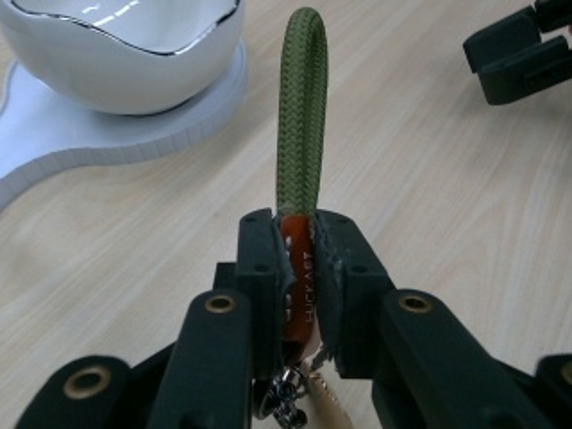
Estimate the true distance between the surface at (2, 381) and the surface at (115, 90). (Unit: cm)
It comes to 14.9 centimeters.
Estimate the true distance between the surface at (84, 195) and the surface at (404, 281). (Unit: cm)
It comes to 18.6 centimeters.
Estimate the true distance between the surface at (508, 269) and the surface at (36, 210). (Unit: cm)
It comes to 26.2 centimeters.
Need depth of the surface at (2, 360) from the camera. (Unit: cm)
Depth: 16.8 centimeters.
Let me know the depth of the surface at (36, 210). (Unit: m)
Roughly 0.215 meters.
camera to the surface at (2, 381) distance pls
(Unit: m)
Estimated at 0.163 meters.
